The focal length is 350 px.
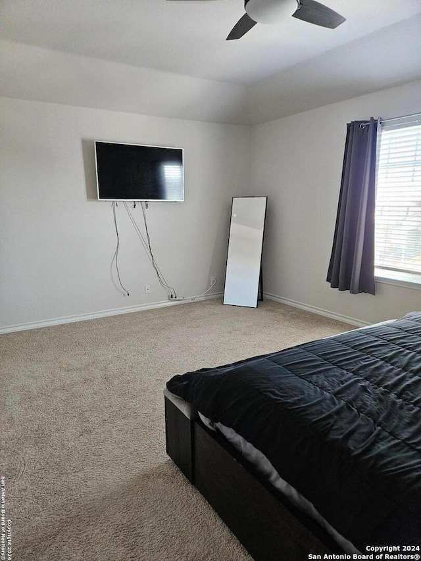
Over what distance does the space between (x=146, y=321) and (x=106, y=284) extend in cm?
70

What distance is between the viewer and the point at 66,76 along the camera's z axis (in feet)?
10.7

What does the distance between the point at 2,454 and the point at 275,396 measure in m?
1.65

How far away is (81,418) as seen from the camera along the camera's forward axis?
7.57 feet

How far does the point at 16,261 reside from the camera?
146 inches

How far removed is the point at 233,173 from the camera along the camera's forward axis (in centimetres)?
502

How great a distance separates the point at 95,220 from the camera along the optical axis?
4082 millimetres

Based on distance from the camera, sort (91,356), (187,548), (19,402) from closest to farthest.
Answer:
1. (187,548)
2. (19,402)
3. (91,356)

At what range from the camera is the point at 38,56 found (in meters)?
3.00

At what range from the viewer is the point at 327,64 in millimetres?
3250

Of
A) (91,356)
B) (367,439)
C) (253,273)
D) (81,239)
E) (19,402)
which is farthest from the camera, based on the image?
(253,273)

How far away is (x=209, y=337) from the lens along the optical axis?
366 centimetres

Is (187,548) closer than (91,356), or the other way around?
(187,548)

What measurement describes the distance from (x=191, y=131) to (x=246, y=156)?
0.94 m

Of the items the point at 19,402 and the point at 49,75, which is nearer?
the point at 19,402

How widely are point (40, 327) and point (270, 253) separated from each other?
10.1ft

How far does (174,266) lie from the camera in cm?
474

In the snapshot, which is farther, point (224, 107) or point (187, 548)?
point (224, 107)

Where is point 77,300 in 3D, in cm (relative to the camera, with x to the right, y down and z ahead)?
(-156, 23, 413)

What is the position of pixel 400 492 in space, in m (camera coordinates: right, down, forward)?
(0.50, 0.56, 0.93)

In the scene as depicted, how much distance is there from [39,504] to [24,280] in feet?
8.74

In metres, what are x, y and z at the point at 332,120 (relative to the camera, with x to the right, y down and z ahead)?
(1.37, -1.79, 3.92)

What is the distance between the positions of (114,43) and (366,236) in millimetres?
2900
